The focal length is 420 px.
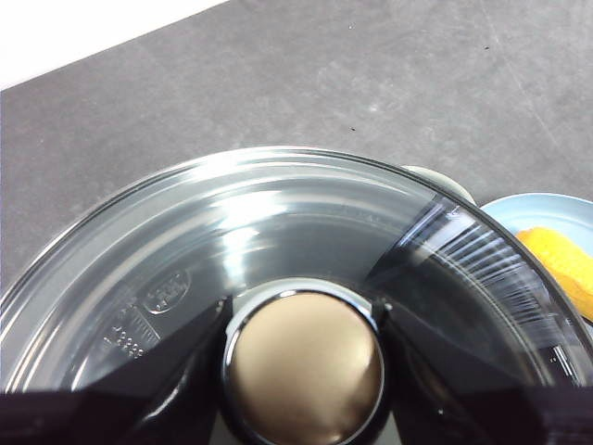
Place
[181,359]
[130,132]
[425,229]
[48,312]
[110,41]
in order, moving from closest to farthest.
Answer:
[181,359] < [48,312] < [425,229] < [130,132] < [110,41]

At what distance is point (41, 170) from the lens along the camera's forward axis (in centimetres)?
41.3

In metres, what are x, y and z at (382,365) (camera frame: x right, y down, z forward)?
(0.019, 0.034, 0.100)

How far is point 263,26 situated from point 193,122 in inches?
7.51

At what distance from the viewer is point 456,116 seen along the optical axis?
17.83 inches

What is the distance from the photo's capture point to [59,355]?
5.84 inches

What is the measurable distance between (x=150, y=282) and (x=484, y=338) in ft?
0.427

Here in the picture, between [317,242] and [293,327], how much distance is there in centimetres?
8.3

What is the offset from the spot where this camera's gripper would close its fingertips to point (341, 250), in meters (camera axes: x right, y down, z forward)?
(0.017, -0.015, 0.048)

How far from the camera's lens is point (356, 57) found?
1.673 ft

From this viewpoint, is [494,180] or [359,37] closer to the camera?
[494,180]

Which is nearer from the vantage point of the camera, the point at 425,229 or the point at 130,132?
the point at 425,229

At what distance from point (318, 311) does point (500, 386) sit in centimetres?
4.2

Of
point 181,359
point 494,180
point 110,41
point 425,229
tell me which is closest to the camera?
point 181,359

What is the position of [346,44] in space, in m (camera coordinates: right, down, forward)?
(0.054, -0.222, 0.524)

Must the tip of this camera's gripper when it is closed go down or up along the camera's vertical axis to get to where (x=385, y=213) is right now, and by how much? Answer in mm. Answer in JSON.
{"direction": "up", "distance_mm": 31}

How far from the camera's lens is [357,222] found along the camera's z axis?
17.9cm

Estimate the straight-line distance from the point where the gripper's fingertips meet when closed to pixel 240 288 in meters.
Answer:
0.052

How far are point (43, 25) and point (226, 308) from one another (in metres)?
0.499

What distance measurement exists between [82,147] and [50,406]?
0.430 meters

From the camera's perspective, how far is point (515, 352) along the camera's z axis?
153mm

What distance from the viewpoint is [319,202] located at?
18.1 cm

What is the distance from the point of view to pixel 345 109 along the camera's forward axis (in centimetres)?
45.8

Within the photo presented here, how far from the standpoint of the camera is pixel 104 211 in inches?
6.59

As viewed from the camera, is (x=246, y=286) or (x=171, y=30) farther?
(x=171, y=30)

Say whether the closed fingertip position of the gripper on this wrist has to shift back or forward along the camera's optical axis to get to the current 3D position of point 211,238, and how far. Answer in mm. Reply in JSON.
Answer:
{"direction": "forward", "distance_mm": 44}

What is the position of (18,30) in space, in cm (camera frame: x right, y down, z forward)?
(-30.7, -20.8, 45.2)
